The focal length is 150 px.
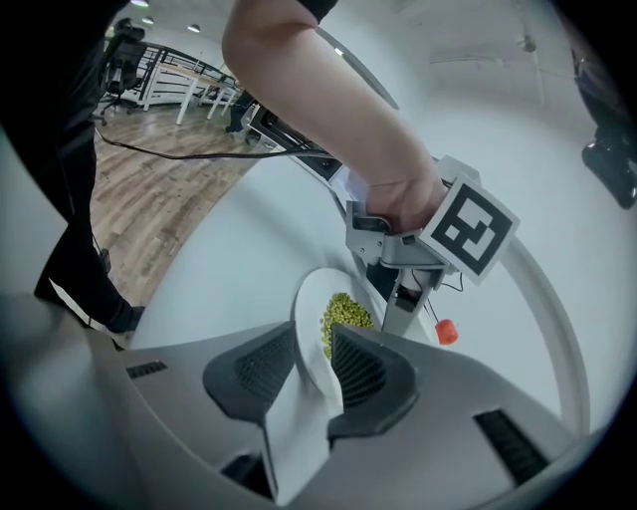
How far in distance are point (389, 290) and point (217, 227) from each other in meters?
0.222

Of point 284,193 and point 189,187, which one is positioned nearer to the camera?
point 284,193

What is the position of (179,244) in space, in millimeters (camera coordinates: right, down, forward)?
(-839, -46, 732)

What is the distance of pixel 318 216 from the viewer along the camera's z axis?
1.003 feet

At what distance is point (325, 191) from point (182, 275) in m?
0.477

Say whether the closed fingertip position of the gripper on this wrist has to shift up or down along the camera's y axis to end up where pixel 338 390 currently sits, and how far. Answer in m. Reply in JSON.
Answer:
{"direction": "down", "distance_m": 0.064}

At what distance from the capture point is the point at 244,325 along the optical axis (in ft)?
0.313

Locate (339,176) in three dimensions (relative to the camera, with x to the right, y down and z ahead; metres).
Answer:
(0.087, -0.282, 0.525)

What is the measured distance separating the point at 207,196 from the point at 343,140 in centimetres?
144.5

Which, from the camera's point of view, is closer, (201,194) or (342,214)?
(342,214)

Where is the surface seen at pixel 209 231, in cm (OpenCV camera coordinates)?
(-9.8, -1.9, 12.0)

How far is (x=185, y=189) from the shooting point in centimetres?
96.2

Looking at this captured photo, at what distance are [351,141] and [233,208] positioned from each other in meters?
0.143

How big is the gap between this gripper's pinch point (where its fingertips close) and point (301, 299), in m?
0.029

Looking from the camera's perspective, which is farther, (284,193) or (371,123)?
(284,193)

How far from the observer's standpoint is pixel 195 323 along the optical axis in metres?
0.074

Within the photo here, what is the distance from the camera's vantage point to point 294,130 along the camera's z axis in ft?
1.402

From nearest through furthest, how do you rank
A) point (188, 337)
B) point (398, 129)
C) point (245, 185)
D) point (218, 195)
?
point (188, 337), point (398, 129), point (245, 185), point (218, 195)

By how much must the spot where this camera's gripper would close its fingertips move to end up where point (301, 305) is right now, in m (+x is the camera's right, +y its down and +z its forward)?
(-0.007, -0.006, 0.023)

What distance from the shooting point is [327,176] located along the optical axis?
0.530 metres

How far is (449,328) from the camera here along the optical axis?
12.98 inches

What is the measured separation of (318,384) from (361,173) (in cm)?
19.0

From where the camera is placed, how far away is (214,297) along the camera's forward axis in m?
0.093

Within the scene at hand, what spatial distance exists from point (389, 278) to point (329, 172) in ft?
1.544

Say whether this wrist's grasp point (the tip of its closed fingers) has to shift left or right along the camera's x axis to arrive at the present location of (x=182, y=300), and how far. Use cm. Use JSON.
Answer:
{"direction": "left", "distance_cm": 8.0}

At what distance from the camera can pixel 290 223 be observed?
217mm

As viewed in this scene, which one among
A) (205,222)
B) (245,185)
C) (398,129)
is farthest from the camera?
(245,185)
